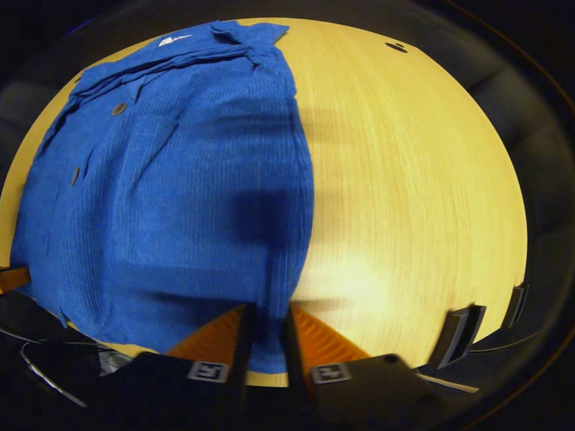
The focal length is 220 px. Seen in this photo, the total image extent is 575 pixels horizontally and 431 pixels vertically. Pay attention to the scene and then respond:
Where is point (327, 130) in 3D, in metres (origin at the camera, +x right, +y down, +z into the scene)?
(0.037, -0.084, 0.169)

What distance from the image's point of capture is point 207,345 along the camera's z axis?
80 mm

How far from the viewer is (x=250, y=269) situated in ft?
0.441

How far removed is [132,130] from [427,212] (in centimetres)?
27.5

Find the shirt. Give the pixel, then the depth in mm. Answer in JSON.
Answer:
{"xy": [170, 183], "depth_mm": 140}

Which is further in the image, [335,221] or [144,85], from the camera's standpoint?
[144,85]

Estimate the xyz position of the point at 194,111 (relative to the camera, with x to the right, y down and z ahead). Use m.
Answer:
(-0.082, -0.111, 0.159)

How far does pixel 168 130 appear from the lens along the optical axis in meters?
0.148

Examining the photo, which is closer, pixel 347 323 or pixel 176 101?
pixel 347 323

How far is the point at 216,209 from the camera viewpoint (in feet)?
0.460

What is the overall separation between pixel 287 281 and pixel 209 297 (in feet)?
0.185

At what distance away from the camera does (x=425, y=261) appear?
5.79 inches

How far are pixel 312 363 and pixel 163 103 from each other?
255 millimetres

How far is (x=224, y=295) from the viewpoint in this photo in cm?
13.0

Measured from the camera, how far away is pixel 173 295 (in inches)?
4.96

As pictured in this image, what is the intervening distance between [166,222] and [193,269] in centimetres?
4.5

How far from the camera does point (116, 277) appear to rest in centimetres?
12.3
